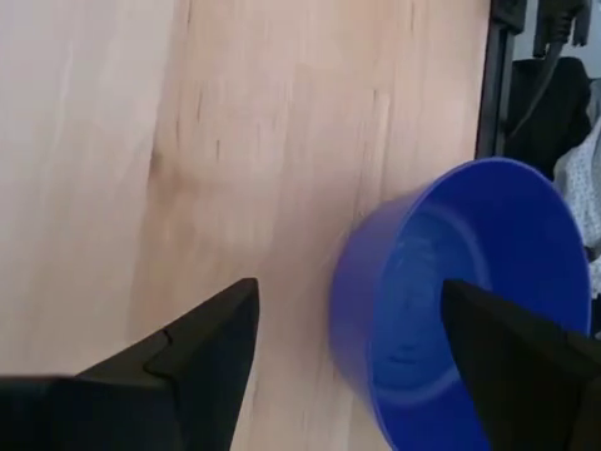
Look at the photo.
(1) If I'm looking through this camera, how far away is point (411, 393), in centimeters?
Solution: 20.4 centimeters from the camera.
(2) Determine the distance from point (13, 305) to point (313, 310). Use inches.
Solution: The distance is about 4.3 inches.
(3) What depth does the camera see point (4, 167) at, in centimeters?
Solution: That's 12.5 centimeters.
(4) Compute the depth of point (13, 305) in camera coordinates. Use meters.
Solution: It's about 0.127 meters away.
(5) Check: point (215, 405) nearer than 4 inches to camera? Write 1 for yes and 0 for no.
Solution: 1
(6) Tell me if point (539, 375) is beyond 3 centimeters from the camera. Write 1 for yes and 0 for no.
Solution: 1
